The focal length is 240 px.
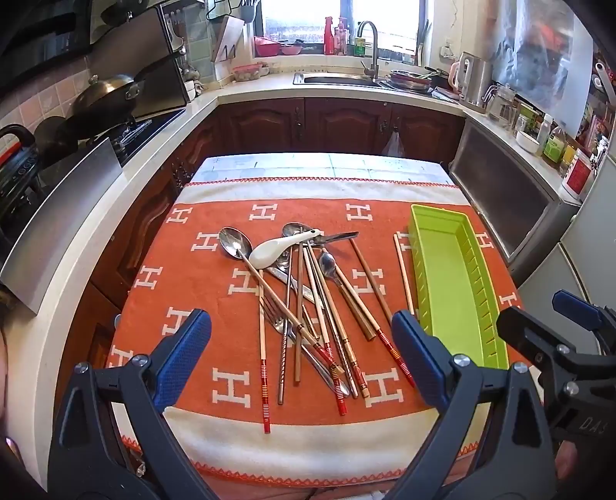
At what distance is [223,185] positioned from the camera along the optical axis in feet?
1.614

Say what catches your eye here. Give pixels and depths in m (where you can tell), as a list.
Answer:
- sink (338, 78): 1.036 m
- kettle (471, 78): 0.733 m
- empty green tray (450, 277): 0.327 m
- wok (108, 96)
- table (316, 450)
- white ceramic spoon (281, 245): 0.348 m

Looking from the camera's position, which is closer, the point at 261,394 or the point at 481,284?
the point at 261,394

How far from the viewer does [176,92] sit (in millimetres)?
668

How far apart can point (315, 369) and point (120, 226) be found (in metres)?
0.416

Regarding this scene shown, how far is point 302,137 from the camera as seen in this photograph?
3.082ft

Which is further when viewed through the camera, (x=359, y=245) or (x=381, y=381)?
(x=359, y=245)

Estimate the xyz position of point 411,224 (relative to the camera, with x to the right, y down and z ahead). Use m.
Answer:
(0.184, -0.030, 0.374)

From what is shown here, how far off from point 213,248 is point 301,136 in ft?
2.421

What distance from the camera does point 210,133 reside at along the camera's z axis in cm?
79.0

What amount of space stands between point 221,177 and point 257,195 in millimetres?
131

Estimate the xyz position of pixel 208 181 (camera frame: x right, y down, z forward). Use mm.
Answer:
(-219, -140, 506)

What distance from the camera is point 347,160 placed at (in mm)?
568

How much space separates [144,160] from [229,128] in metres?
0.567

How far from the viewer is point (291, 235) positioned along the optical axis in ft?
1.229

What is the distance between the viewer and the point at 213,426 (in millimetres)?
194

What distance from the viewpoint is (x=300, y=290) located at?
0.312 meters

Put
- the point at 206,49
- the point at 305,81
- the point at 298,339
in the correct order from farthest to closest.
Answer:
the point at 305,81 > the point at 206,49 > the point at 298,339
